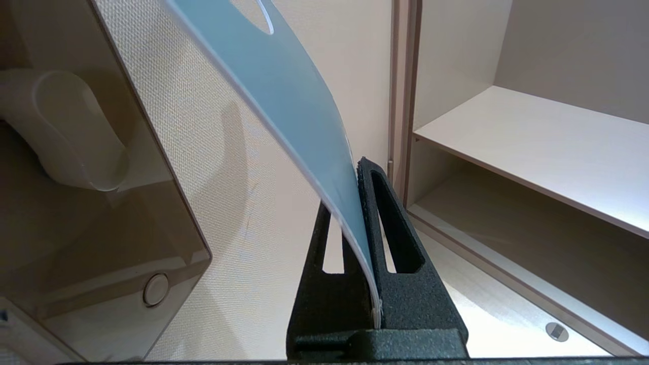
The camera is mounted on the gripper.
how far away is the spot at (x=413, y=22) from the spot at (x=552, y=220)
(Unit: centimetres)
Close to 86.7 cm.
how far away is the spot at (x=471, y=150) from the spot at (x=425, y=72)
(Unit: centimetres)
Close to 25.8 cm.
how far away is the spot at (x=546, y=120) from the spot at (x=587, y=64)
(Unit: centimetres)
Close to 19.8 cm.
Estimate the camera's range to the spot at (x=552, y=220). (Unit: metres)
Close to 1.158 m.
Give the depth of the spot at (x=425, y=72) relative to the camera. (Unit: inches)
I'd say 36.9 in.
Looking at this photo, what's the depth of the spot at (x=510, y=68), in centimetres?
Depth: 112.9 cm.
